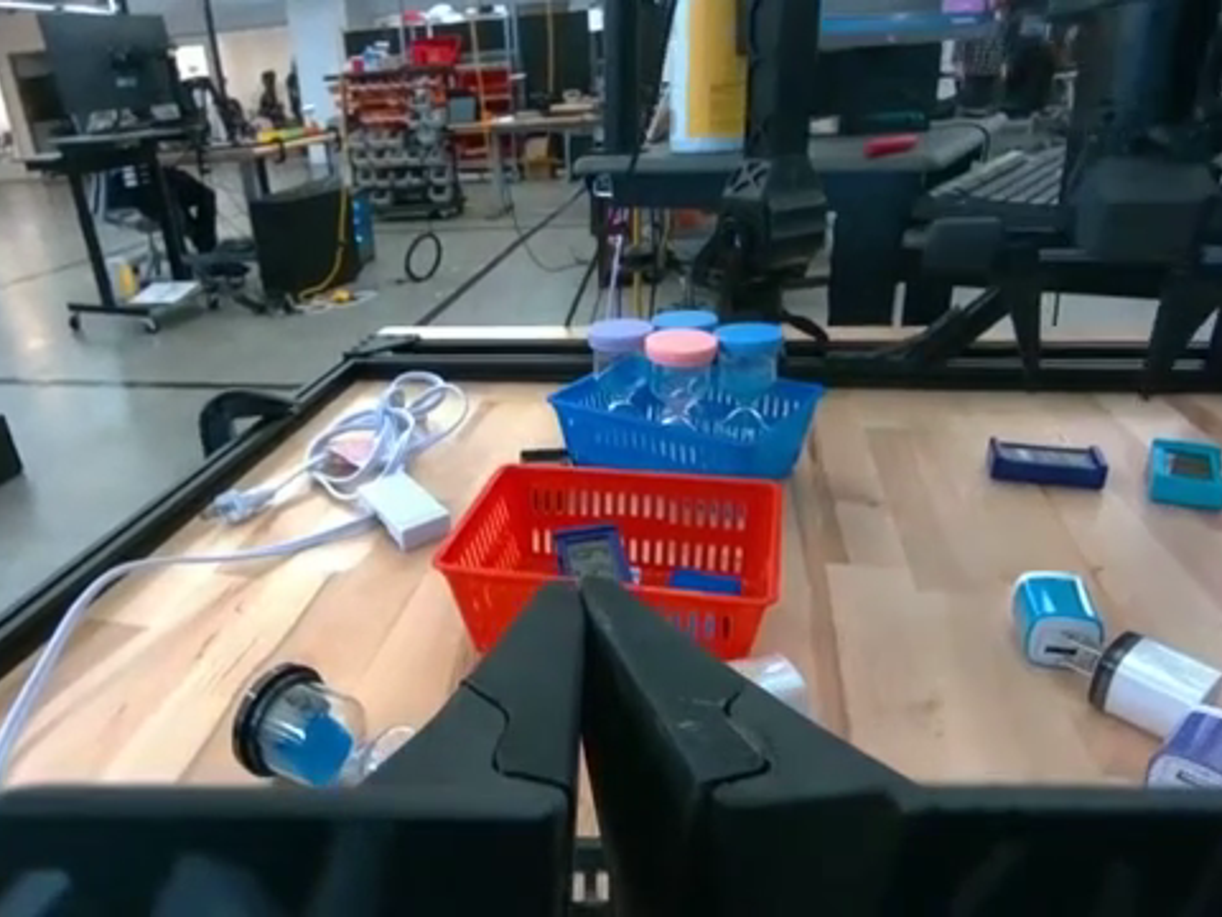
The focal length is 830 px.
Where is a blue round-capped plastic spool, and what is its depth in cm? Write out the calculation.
Pixel: (1052, 610)
Opposite edges: (1059, 571), (1059, 666)
Apparent size = 666 - 571 = 95 px
Real size ≈ 4.4 cm
Depth = focal length × real size / apparent size = 830 × 4.4 / 95 = 38.4 cm
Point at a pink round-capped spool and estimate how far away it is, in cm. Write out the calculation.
Pixel: (681, 347)
Opposite edges: (645, 347), (716, 347)
Apparent size = 716 - 645 = 71 px
Real size ≈ 4.3 cm
Depth = focal length × real size / apparent size = 830 × 4.3 / 71 = 50.3 cm
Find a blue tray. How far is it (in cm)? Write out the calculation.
Pixel: (612, 436)
Opposite edges: (560, 426), (807, 429)
Apparent size = √((807 - 560)² + (429 - 426)²) = 247 px
Real size ≈ 15.9 cm
Depth = focal length × real size / apparent size = 830 × 15.9 / 247 = 53.4 cm
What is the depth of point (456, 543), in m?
0.41
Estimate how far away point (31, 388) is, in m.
3.70
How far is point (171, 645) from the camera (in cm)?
43.4
